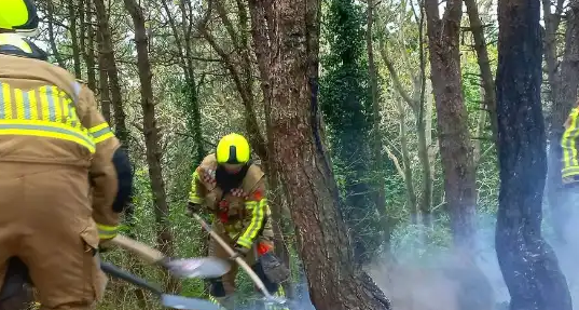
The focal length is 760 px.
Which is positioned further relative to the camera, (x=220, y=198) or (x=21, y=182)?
(x=220, y=198)

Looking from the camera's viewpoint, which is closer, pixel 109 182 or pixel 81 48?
pixel 109 182

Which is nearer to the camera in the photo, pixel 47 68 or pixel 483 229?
pixel 47 68

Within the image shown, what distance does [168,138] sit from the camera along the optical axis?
63.0 feet

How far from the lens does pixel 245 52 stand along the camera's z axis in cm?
1308

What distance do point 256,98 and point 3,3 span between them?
1042 cm

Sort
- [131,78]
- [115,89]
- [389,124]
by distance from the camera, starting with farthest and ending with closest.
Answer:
[389,124] → [131,78] → [115,89]

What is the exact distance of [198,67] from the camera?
16934 millimetres

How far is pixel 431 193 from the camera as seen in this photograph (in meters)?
24.8

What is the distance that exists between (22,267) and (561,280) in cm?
326

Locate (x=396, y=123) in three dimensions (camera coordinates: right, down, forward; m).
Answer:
(3.98, -1.14, 28.69)

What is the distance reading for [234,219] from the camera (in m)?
8.88

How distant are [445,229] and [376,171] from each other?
6.16 ft

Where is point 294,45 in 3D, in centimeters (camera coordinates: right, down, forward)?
(3, -60, 426)

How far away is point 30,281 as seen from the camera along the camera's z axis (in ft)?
10.5

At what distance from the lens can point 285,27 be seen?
426cm

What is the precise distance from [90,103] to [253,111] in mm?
9941

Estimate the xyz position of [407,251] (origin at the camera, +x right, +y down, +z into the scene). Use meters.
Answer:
(2.21, 1.82, 14.30)

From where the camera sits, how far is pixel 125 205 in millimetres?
3552

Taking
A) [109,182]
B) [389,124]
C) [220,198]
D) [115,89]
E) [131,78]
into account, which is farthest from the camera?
[389,124]

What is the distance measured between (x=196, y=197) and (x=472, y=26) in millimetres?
8480

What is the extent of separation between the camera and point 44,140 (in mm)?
3026

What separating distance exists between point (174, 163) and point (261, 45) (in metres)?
14.5
